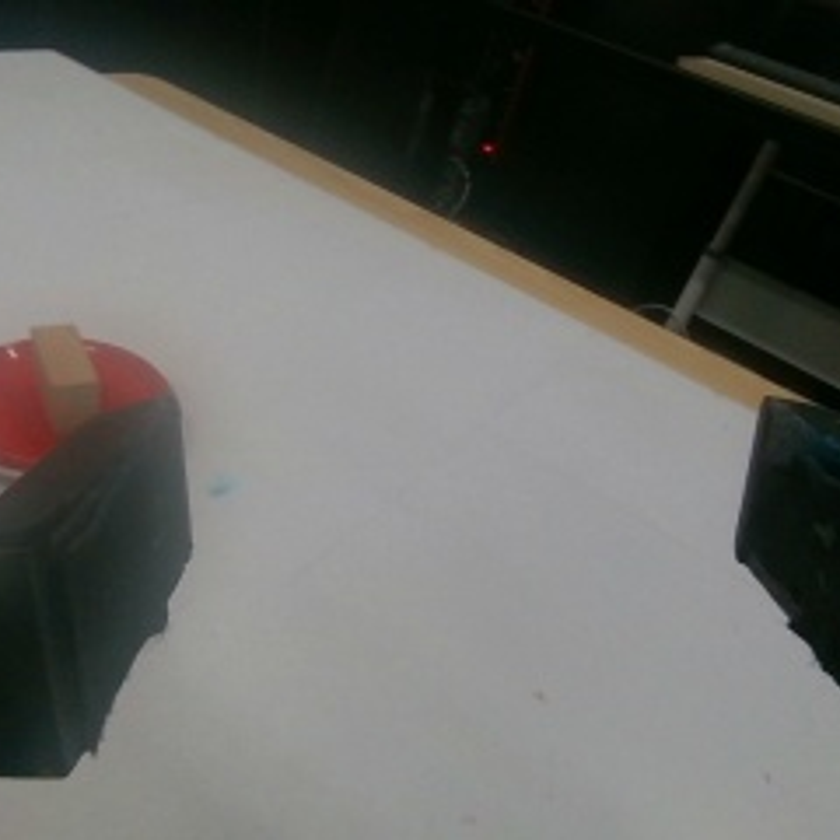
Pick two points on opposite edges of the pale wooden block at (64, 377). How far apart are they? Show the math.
Actual size ≈ 1.7 cm
Endpoints: (43, 382), (97, 370)
Size in pixels = √((97 - 43)² + (382 - 370)²) = 55 px
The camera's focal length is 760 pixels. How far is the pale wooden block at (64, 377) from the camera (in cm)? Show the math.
Distance = focal length × actual size / size in pixels = 760 × 1.7 / 55 = 23.5 cm
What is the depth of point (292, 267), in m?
0.427
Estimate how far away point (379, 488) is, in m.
0.298
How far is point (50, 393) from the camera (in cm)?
24.6
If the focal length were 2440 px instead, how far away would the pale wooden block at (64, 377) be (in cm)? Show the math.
Distance = focal length × actual size / size in pixels = 2440 × 1.7 / 55 = 75.4 cm
